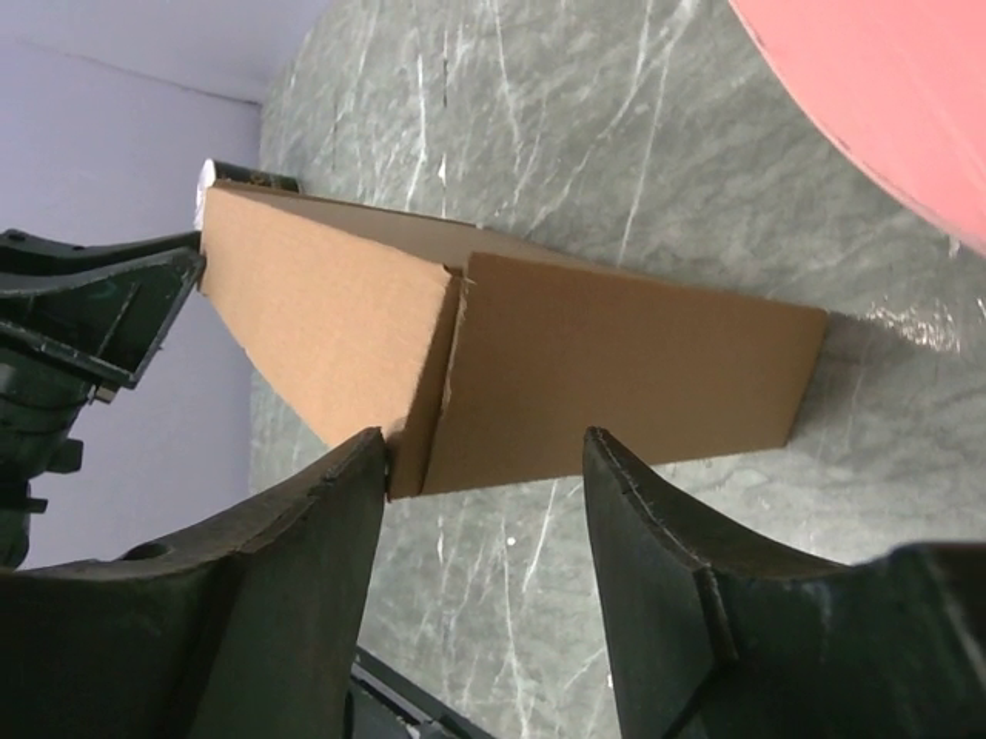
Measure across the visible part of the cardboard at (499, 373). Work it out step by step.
True span ≈ 25.2 cm
Edge pixels: (227, 324), (791, 426)
Span in the image = sqrt((791 - 227)^2 + (426 - 324)^2) = 573 px
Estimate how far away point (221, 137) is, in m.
0.904
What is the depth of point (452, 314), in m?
0.143
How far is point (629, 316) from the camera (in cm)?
17.7
